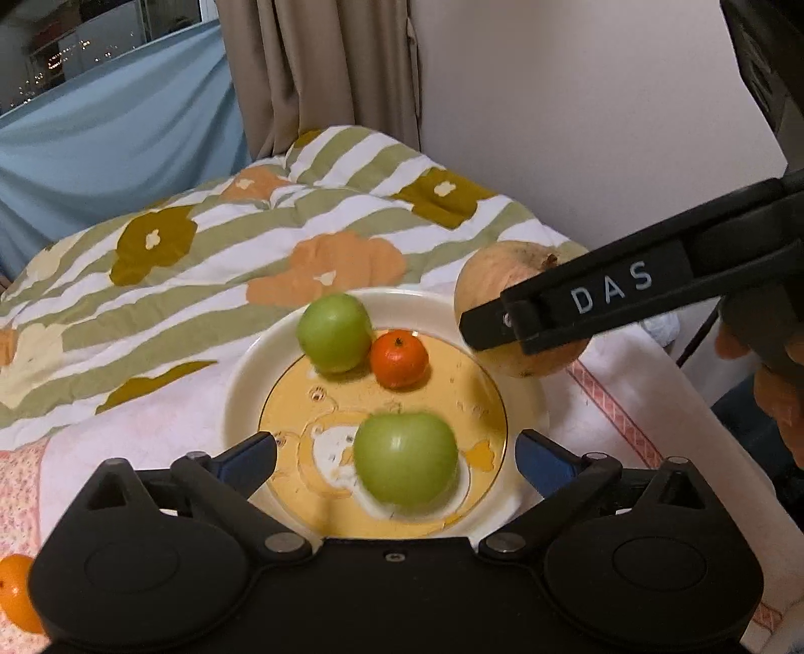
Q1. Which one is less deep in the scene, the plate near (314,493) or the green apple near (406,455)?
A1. The green apple

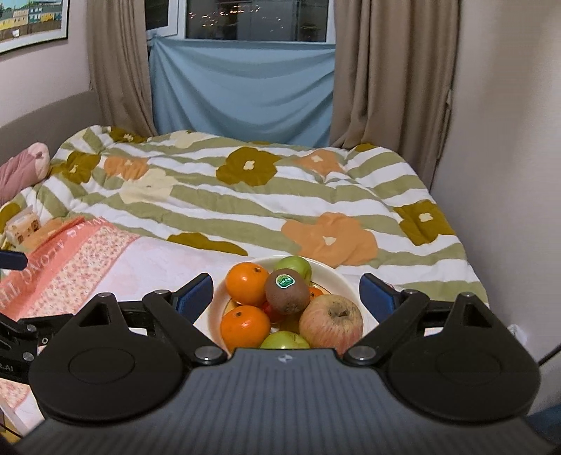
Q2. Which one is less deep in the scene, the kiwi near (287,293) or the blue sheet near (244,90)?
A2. The kiwi

